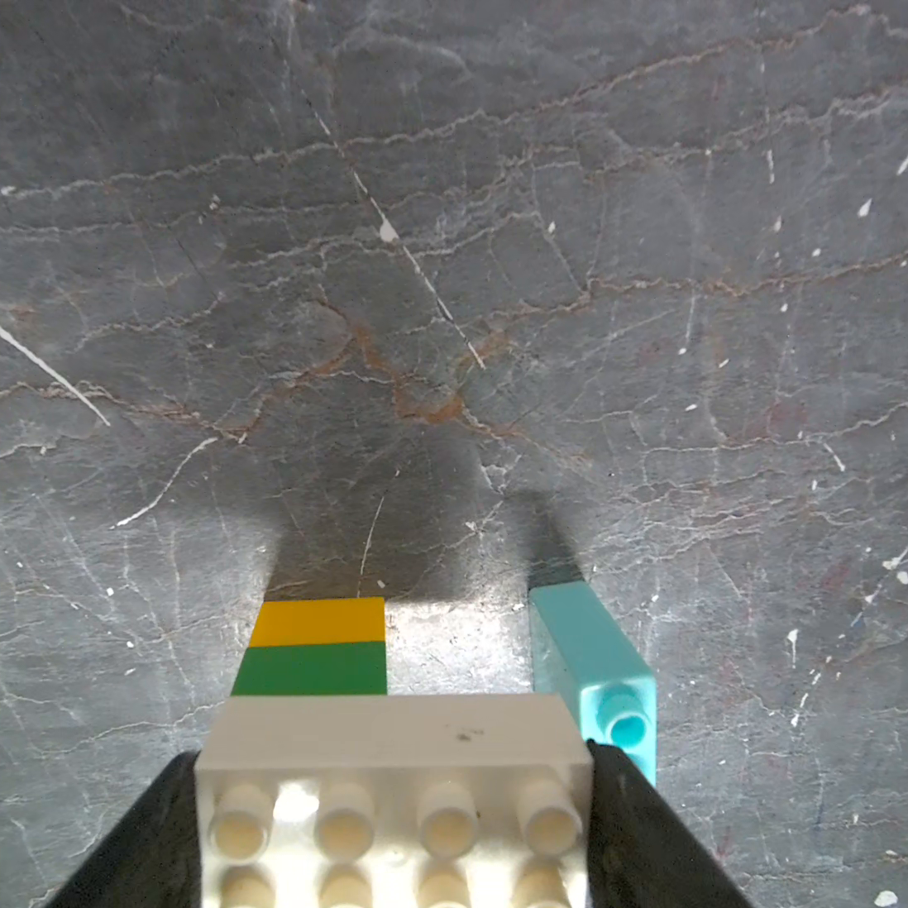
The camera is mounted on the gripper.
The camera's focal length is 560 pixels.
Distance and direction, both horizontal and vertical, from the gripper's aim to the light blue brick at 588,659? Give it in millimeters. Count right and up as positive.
(40, 3)

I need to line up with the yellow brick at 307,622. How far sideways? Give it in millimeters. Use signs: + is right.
-22

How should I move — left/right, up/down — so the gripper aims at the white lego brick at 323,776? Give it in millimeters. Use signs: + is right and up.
(-11, 11)

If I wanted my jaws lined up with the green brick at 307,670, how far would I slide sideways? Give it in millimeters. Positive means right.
-19

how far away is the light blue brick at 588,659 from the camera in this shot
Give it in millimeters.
116

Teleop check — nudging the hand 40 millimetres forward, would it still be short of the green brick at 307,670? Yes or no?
No.

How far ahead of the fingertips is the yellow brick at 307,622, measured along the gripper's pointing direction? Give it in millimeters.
42

